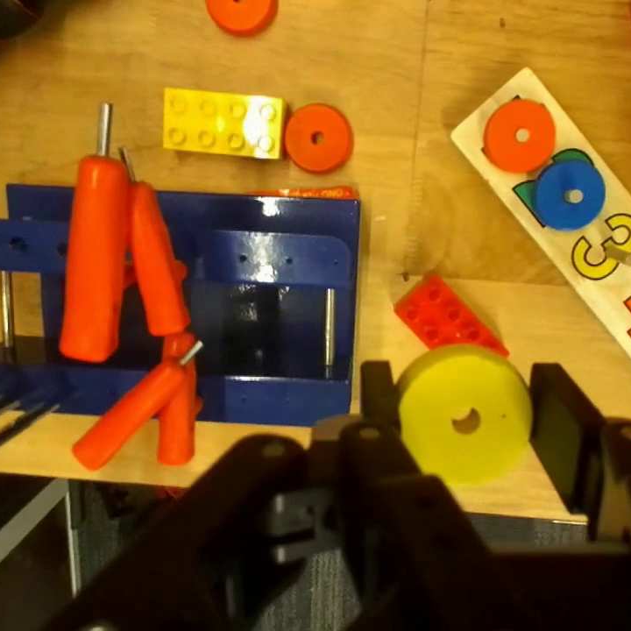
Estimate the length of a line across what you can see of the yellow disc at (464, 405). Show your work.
True size ≈ 3.7 cm
Opposite edges: (459, 344), (471, 483)
Apparent size = √((471 − 459)² + (483 − 344)²) = 140 px
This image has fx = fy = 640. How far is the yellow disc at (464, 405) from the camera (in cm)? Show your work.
Distance = focal length × true size ÷ apparent size = 640 × 3.7 ÷ 140 = 16.9 cm
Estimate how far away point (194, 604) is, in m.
0.085
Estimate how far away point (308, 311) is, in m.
0.375
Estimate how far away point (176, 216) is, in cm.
34.0
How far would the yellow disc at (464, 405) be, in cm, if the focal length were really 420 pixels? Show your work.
Distance = focal length × true size ÷ apparent size = 420 × 3.7 ÷ 140 = 11.1 cm
